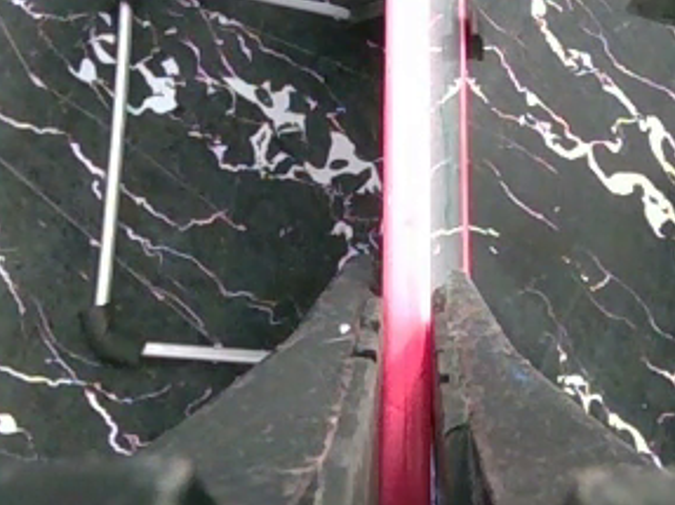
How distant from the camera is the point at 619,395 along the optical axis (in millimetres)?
492

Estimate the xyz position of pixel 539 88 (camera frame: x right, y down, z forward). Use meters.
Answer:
(0.104, -0.085, 0.510)

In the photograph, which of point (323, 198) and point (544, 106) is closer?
point (323, 198)

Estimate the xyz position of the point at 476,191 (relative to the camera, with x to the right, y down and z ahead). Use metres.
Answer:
(0.066, -0.029, 0.472)

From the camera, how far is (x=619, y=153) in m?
0.530

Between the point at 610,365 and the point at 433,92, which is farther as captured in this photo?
the point at 610,365

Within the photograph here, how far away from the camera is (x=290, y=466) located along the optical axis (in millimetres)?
76

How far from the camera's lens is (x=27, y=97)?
1.207 ft

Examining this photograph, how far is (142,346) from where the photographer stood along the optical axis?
37.1cm

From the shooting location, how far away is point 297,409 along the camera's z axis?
3.50 inches

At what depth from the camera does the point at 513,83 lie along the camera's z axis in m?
0.501

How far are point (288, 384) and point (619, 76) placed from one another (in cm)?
48.8

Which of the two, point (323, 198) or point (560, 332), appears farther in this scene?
point (560, 332)

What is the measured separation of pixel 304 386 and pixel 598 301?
0.425 m

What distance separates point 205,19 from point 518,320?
0.638 feet

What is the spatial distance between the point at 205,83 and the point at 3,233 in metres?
0.100

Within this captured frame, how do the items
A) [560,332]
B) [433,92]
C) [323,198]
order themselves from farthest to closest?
[560,332]
[323,198]
[433,92]

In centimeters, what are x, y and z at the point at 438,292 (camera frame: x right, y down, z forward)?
(1.2, 0.5, 12.2)

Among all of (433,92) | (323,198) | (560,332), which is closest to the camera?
(433,92)

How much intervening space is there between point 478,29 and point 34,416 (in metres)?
0.279

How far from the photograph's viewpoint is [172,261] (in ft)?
1.262

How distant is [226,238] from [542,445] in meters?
0.324

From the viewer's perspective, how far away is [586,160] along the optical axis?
515 mm
